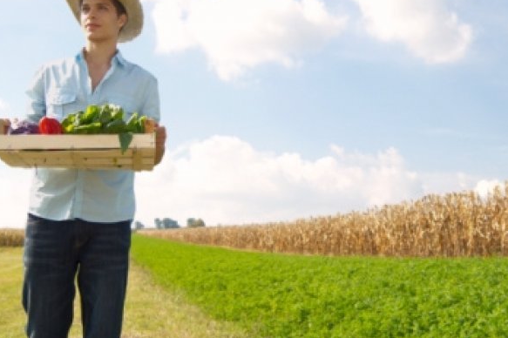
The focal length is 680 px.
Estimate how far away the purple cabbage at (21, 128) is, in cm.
382.6
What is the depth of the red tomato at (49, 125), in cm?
377.3
